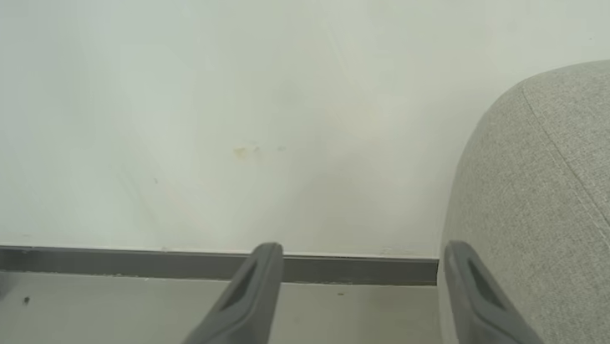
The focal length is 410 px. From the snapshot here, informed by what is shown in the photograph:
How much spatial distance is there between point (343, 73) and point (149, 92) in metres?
0.215

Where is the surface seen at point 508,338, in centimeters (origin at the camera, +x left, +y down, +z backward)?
(-3.7, 3.0, -6.7)

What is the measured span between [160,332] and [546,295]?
0.521 m

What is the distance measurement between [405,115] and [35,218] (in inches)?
21.45

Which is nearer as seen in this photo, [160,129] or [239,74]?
[239,74]

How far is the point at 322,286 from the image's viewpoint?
583 mm

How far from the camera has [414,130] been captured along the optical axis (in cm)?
44.0

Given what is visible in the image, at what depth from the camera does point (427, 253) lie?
51.9cm

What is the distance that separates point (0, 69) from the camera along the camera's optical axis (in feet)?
1.728

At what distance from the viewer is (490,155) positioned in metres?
0.275

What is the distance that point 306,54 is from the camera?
432 mm

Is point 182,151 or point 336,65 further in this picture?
point 182,151

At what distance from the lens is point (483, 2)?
366mm

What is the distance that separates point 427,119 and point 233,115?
212 mm

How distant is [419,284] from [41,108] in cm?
51.4

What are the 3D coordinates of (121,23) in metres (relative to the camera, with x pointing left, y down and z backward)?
(0.177, -0.144, -0.465)

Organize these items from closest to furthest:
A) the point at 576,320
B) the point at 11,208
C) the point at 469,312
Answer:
the point at 469,312, the point at 576,320, the point at 11,208

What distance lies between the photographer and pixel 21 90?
1.756 feet

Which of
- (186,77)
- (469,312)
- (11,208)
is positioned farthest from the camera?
(11,208)

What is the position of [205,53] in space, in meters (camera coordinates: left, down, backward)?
(0.096, -0.117, -0.457)

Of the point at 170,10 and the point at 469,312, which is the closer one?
the point at 469,312

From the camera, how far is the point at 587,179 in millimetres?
176

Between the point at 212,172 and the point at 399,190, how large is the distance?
22.8 centimetres
